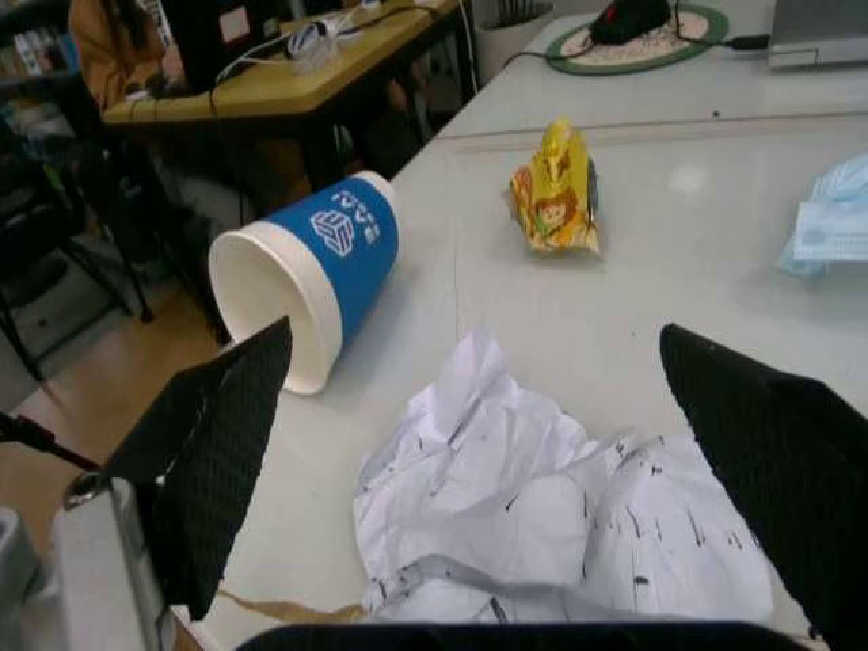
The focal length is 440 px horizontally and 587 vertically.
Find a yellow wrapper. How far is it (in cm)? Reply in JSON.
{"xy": [555, 190], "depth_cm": 30.7}
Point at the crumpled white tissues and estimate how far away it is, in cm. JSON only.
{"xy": [529, 503], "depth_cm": 16.6}
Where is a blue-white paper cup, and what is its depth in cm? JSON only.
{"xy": [312, 278], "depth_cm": 23.7}
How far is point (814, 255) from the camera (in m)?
0.207
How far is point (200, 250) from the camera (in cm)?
166.1
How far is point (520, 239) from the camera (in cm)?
31.0
